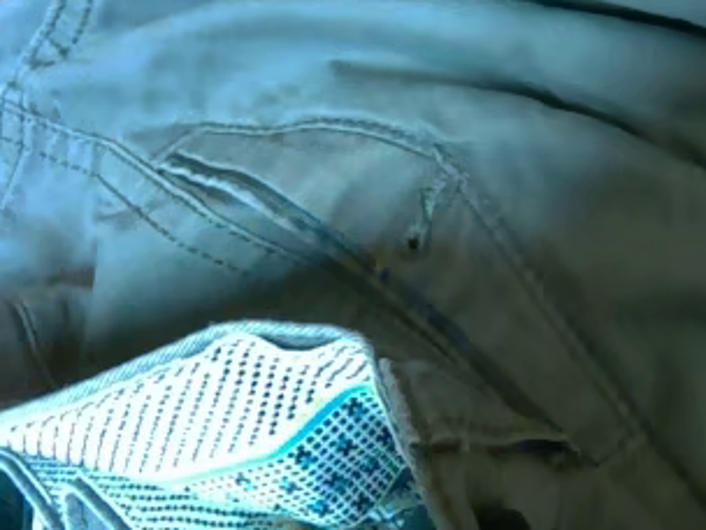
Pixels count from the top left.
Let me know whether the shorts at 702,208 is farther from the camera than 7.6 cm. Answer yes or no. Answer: Yes.
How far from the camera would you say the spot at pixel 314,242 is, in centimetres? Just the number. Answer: 19.5
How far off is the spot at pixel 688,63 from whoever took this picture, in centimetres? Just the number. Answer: 15.7
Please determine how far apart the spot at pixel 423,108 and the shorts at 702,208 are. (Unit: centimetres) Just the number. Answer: 6.9
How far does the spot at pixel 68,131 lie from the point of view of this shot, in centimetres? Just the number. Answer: 21.8
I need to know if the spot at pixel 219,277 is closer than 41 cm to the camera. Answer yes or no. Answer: Yes.
